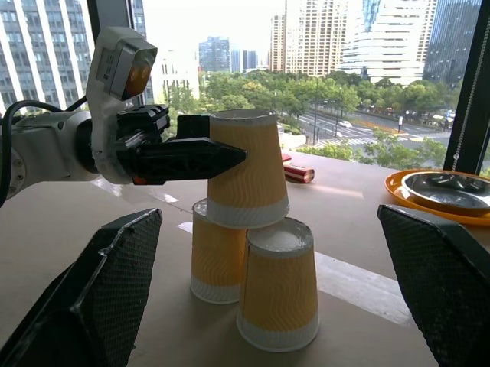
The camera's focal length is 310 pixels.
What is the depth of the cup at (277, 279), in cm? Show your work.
Physical size ~ 10.0 cm
Endpoints: (277, 222), (277, 351)
Apparent size = 351 - 222 = 129 px
Distance = focal length * physical size / apparent size = 310 * 10.0 / 129 = 24.0 cm
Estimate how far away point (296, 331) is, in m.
0.24
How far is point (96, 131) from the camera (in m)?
0.23
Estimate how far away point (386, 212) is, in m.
0.10
